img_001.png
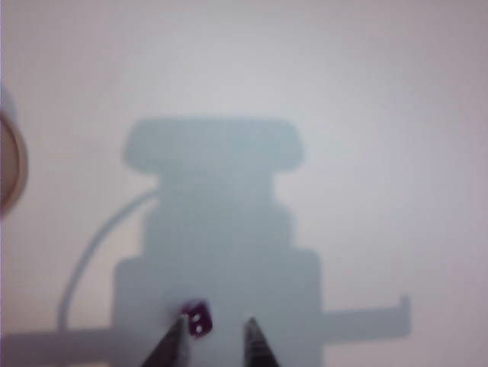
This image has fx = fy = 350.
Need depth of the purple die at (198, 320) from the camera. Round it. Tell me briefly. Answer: 6 in from the camera.
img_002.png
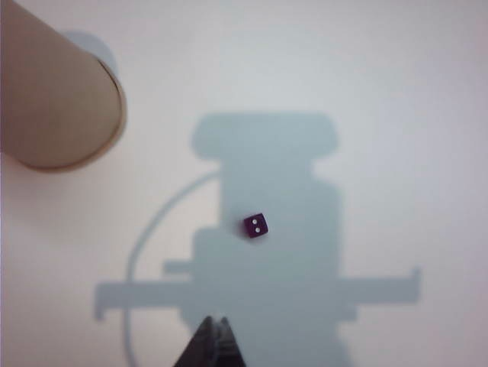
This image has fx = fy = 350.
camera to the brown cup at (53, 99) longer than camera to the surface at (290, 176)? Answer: No.
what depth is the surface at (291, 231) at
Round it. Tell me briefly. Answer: Roughly 8 in from the viewpoint.
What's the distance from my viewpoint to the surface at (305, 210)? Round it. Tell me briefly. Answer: Depth: 8 in.
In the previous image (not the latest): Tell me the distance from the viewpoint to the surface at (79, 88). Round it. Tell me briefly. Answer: Estimated at 7 in.
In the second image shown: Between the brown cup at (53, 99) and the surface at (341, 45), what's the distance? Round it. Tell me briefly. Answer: It's about 6 in.
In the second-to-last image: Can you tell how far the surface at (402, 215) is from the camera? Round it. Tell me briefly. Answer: Roughly 7 in.
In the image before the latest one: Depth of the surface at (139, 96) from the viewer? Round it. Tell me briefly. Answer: About 7 in from the camera.
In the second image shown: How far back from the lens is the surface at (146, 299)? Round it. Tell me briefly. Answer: Estimated at 8 in.
